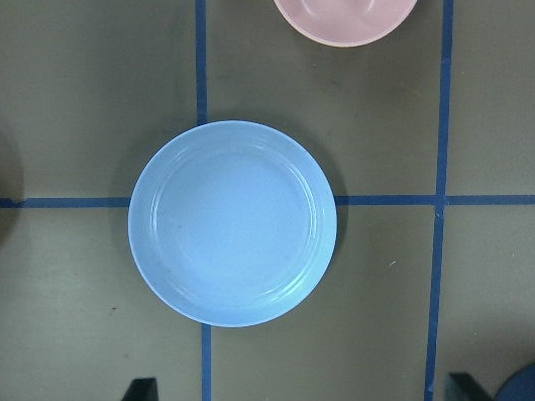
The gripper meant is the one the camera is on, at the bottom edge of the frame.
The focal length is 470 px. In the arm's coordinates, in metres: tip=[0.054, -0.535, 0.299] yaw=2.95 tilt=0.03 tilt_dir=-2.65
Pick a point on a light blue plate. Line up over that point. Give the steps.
Light blue plate: pixel (233, 225)
Spot straight below the gripper: (269, 245)
Offset right in the picture ~ -0.036 m
Offset up in the picture ~ 0.021 m
Picture right, in the arm's axes = (cos(yaw), sin(yaw)) = (cos(2.95), sin(2.95)) = (-0.982, 0.190)
Picture up, in the arm's axes = (-sin(yaw), cos(yaw)) = (-0.190, -0.982)
Move = offset right * picture right + offset up * picture up = -0.036 * (-0.982, 0.190) + 0.021 * (-0.190, -0.982) = (0.031, -0.027) m
New position = tip + move = (0.054, -0.535) + (0.031, -0.027) = (0.085, -0.562) m
Distance to move = sqrt(0.031**2 + (-0.027)**2) = 0.041 m
Lined up before moving (within 0.02 m)? 0.041 >= 0.02, so no
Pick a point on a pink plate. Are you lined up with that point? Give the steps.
Pink plate: pixel (338, 9)
Spot straight below the gripper: (269, 245)
Offset right in the picture ~ 0.070 m
Offset up in the picture ~ 0.223 m
Picture right, in the arm's axes = (cos(yaw), sin(yaw)) = (cos(2.95), sin(2.95)) = (-0.982, 0.190)
Picture up, in the arm's axes = (-sin(yaw), cos(yaw)) = (-0.190, -0.982)
Move = offset right * picture right + offset up * picture up = 0.070 * (-0.982, 0.190) + 0.223 * (-0.190, -0.982) = (-0.111, -0.206) m
New position = tip + move = (0.054, -0.535) + (-0.111, -0.206) = (-0.057, -0.741) m
Distance to move = sqrt((-0.111)**2 + (-0.206)**2) = 0.234 m
Lined up (within 0.02 m)? 0.234 >= 0.02, so no
